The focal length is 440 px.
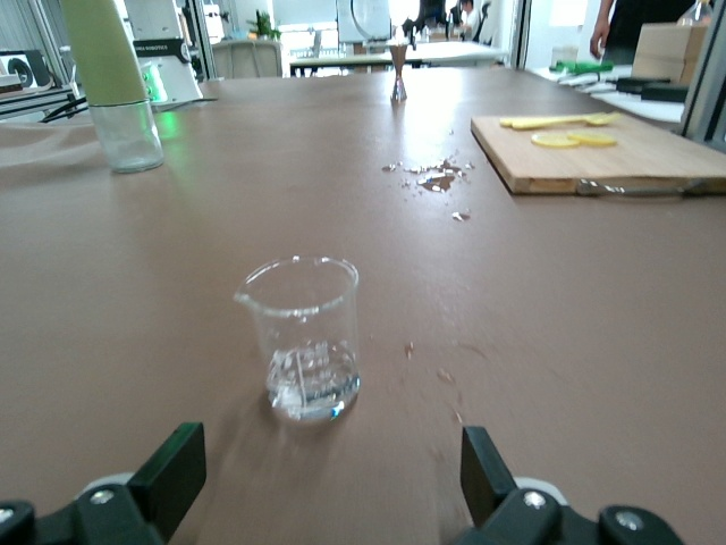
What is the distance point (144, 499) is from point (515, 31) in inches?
71.75

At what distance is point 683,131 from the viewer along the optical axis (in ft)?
1.883

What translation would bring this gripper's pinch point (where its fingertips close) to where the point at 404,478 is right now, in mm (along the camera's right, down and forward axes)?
(25, 18, 2)

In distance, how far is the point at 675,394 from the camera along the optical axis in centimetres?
19.7

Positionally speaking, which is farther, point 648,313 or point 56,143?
point 56,143

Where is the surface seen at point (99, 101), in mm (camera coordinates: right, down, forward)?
(-322, -209, 525)

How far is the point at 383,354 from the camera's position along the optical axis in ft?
0.755

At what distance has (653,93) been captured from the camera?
910 mm

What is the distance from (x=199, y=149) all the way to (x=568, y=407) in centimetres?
63.8

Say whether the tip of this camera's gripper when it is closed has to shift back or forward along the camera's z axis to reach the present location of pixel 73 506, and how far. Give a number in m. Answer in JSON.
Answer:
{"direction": "back", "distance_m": 0.062}

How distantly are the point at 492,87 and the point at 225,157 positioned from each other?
82.4cm

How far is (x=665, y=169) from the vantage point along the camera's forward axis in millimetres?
430

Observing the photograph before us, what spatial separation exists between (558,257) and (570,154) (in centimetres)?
22.9

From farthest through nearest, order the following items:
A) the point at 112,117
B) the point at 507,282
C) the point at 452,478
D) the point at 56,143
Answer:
1. the point at 56,143
2. the point at 112,117
3. the point at 507,282
4. the point at 452,478

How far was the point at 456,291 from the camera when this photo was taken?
0.925 feet

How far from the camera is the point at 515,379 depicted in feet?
0.687

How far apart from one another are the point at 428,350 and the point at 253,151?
0.502 metres

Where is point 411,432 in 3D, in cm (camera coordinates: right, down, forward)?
(1.9, 6.7, 18.5)

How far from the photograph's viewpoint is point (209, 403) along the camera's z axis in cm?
20.4

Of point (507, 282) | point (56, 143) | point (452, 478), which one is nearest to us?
point (452, 478)

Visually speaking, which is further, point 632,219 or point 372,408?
point 632,219

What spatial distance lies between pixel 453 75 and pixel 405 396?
147.1 cm

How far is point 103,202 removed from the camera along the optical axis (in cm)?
46.9

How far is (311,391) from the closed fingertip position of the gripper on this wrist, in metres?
0.039

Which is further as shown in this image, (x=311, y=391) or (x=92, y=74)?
(x=92, y=74)

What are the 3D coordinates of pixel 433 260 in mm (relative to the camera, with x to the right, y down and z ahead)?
(49, -10, 319)

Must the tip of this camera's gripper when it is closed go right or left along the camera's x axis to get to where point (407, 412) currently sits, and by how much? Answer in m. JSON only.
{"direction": "right", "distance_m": 0.029}
